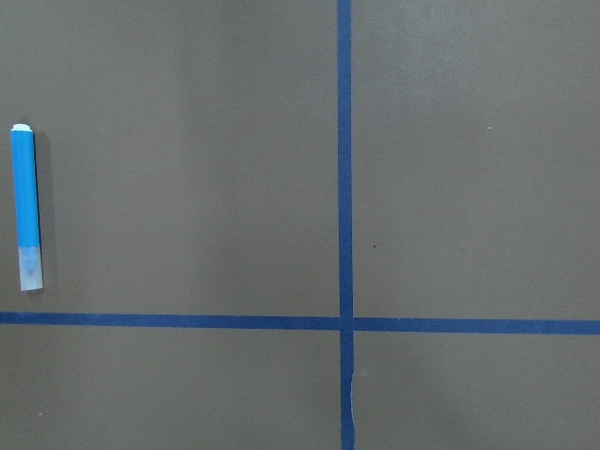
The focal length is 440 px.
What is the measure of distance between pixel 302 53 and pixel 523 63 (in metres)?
0.157

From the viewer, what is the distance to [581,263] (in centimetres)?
30.2

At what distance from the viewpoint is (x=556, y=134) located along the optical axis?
0.302 meters

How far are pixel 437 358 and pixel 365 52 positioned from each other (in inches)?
9.05

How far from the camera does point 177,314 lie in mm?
347

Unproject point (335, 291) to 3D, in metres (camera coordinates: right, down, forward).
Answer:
(0.027, 0.050, 0.328)

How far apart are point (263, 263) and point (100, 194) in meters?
0.145

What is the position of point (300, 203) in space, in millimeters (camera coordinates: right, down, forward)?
(0, -16, 330)

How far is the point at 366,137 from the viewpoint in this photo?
0.321m

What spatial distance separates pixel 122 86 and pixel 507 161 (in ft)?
0.979

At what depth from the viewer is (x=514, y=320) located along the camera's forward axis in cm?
31.0

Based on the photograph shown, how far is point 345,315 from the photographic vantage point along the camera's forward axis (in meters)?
0.328

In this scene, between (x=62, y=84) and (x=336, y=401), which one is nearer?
(x=336, y=401)

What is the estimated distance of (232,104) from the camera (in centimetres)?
33.5

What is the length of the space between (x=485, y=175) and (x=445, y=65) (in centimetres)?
8.4

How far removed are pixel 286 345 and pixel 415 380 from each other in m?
0.099

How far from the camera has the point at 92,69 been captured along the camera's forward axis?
351 mm

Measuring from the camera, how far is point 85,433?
362 millimetres

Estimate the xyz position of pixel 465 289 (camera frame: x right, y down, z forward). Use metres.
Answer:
(0.119, 0.046, 0.314)

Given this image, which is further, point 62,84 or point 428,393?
point 62,84

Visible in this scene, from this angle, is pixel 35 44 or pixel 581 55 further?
pixel 35 44
